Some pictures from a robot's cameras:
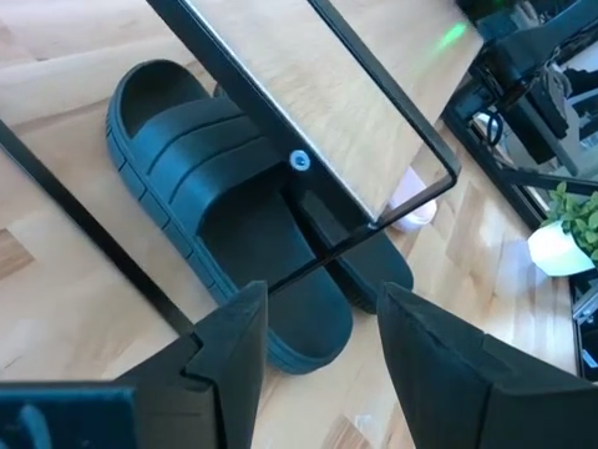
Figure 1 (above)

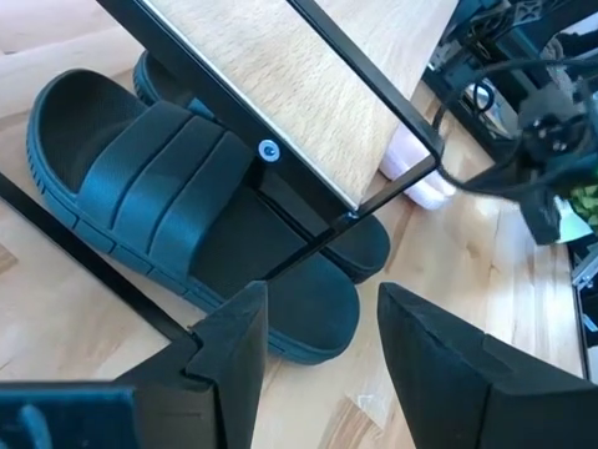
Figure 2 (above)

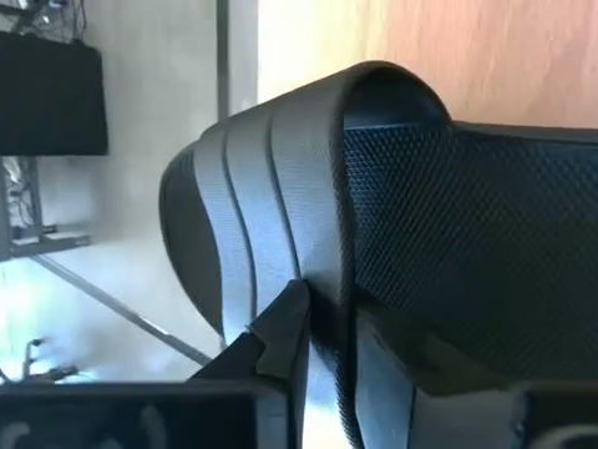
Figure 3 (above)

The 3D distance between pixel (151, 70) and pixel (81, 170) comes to 1055 millimetres.
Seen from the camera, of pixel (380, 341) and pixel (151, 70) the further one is pixel (151, 70).
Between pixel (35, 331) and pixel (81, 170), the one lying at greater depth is pixel (35, 331).
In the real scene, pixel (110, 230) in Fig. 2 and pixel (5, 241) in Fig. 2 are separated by 51 millimetres, point to point.
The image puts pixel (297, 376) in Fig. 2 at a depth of 264 millimetres.
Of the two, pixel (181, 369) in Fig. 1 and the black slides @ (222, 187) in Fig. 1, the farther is the black slides @ (222, 187) in Fig. 1.
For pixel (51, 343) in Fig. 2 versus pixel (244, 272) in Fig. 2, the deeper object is pixel (244, 272) in Fig. 2.
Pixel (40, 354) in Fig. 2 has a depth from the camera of 188 millimetres.
